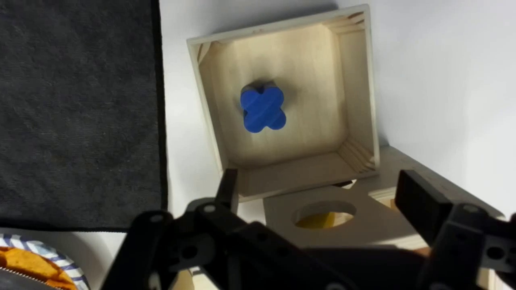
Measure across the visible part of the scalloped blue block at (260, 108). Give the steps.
Real size: about 3.0 cm
Opposite edges: (244, 110), (280, 106)
Size in pixels = sqrt((280 - 244)^2 + (110 - 106)^2) = 36 px
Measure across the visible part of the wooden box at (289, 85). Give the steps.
Real size: about 13.5 cm
Opposite edges: (277, 22), (310, 188)
Size in pixels = sqrt((310 - 277)^2 + (188 - 22)^2) = 169 px
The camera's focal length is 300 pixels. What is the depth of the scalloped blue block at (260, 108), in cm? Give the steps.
Depth = focal length * real size / size in pixels = 300 * 3.0 / 36 = 25.0 cm
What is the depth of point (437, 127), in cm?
30.5
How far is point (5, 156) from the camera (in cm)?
28.0
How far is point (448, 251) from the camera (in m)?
0.085
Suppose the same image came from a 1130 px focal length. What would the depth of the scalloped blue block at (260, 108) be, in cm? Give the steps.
Depth = focal length * real size / size in pixels = 1130 * 3.0 / 36 = 94.2 cm
